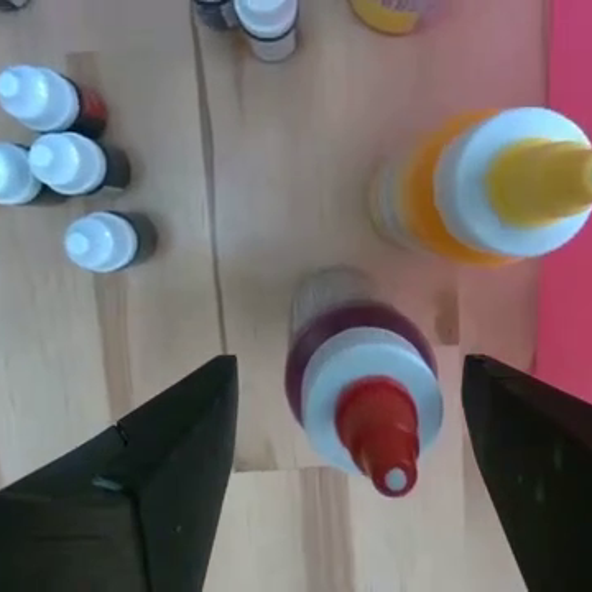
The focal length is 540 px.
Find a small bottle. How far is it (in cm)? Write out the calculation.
Position in the image: (53, 106)
Opposite edges: (37, 130), (63, 76)
Span in pixels = √((63 − 37)² + (130 − 76)²) = 60 px
Physical span ≈ 1.7 cm
Depth = focal length × physical span ÷ span in pixels = 540 × 1.7 ÷ 60 = 15.3 cm
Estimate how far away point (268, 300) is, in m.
0.19
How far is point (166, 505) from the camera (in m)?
0.07
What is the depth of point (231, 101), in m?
0.18
